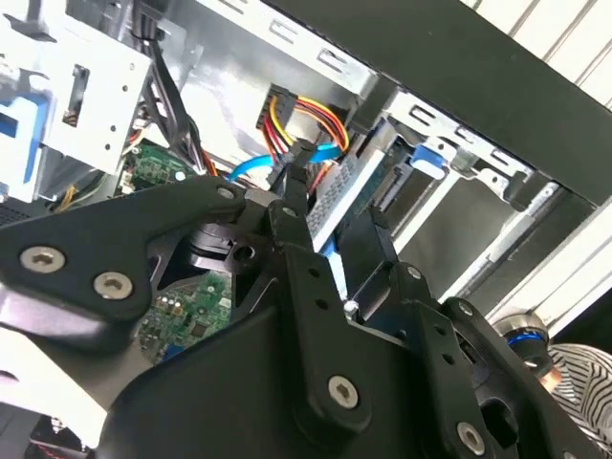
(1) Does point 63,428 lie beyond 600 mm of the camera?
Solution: no
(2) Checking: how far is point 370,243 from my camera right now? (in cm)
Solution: Somewhere near 13.7 cm.
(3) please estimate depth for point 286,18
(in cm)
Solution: Estimated at 14.6 cm.
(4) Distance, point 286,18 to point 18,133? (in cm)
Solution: roughly 12.7 cm
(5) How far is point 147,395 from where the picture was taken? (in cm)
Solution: Its depth is about 5.5 cm.
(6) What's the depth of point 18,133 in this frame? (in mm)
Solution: 165 mm.
